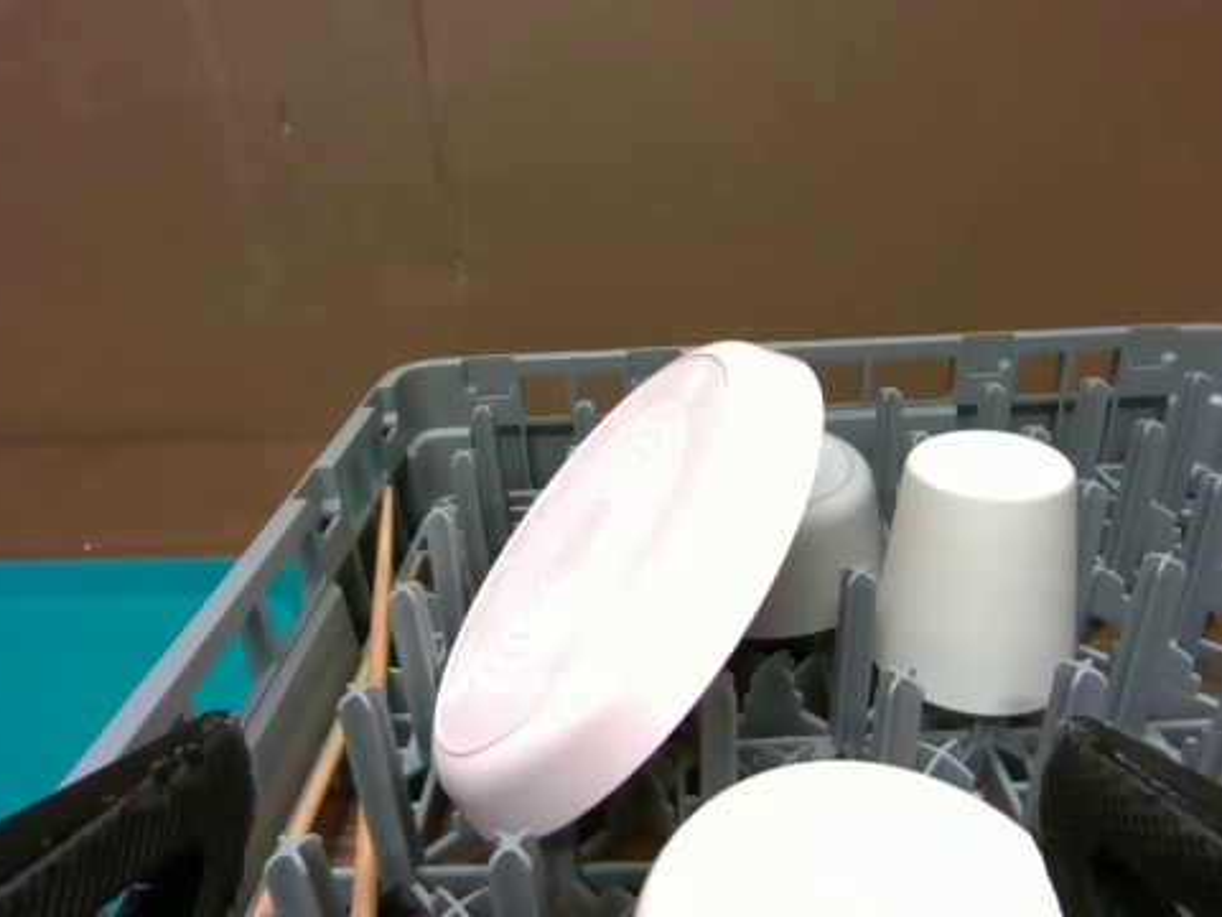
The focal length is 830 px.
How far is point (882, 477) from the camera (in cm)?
49.0
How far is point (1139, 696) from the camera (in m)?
0.309
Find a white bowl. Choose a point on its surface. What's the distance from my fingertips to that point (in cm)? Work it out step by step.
Where the fingertips would meet: pixel (642, 759), depth: about 9.5 cm
White bowl: pixel (614, 607), depth: about 21.9 cm
Forward = object depth - fingertip depth = 21.9 - 9.5 = 12.4 cm
Right of the fingertips: about -0.8 cm
Down from the fingertips: about 0.5 cm
Distance = sqrt(forward^2 + right^2 + down^2) = sqrt(12.4^2 + (-0.8)^2 + 0.5^2) = 12.4 cm
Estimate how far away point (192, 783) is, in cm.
8.3
